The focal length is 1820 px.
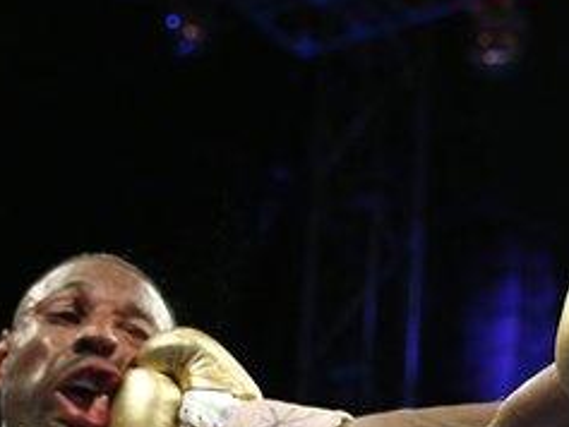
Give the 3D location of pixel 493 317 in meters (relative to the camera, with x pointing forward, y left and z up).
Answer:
(7.83, -0.90, -0.45)

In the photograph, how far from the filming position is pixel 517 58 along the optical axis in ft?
20.8

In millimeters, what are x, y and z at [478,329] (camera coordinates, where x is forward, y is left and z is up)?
(7864, -841, -505)

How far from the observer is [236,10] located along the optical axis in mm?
6962

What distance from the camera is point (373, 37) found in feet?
22.7

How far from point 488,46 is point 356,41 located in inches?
29.9

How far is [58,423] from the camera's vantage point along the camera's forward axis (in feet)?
11.1

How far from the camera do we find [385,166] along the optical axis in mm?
6874

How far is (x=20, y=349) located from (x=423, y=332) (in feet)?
15.0

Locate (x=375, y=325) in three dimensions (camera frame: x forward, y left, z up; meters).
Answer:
(6.68, -0.33, -0.41)

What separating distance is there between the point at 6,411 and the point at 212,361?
0.69 m

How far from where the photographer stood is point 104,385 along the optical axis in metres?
3.37

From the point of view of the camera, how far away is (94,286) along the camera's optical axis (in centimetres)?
350

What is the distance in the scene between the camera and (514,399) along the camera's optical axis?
8.49 feet

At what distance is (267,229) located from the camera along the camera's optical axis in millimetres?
7533
